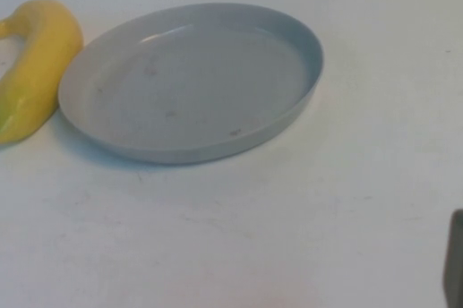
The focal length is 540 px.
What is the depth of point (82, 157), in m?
0.369
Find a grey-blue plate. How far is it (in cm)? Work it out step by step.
Location: (192, 81)
Opposite edges: (59, 97), (321, 71)
Apparent span = √((321 − 59)² + (97 − 71)²) = 263 px
Actual span ≈ 18.9 cm
Distance = focal length × actual span ÷ apparent span = 540 × 18.9 ÷ 263 = 38.8 cm
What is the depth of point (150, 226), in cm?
31.5
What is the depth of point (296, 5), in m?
0.502
